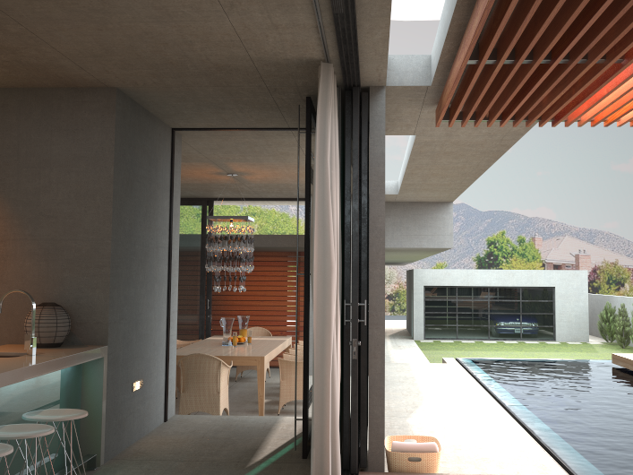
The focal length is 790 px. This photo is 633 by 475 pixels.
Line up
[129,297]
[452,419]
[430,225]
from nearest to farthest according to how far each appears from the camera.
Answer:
[129,297] → [452,419] → [430,225]

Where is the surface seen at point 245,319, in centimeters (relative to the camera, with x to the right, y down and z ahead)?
(-455, 526, 5141)

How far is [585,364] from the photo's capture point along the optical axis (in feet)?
54.0

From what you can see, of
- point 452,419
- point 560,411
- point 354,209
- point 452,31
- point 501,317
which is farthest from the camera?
point 501,317

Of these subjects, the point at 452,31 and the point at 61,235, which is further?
the point at 61,235

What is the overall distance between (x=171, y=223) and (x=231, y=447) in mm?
2425

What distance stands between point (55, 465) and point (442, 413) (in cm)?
591

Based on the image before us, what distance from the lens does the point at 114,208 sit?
6.34 m

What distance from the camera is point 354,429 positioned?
5908 mm

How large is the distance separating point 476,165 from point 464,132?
250 centimetres

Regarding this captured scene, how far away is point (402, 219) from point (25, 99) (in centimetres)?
1026

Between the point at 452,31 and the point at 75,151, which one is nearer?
the point at 452,31

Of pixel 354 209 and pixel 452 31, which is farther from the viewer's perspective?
pixel 354 209

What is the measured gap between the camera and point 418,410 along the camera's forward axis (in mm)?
10669

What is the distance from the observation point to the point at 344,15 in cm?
439

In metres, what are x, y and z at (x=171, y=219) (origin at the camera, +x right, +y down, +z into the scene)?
(-1.47, -0.19, 8.07)

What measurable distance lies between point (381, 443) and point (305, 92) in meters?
2.83

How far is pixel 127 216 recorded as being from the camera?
22.0 ft

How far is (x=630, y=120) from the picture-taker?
6.48m

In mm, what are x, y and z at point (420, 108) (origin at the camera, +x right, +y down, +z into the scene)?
(931, -1152, 7030)

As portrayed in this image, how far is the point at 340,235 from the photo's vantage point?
6095mm

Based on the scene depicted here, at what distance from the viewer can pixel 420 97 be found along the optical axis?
6.57 meters

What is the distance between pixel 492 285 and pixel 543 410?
20711 millimetres
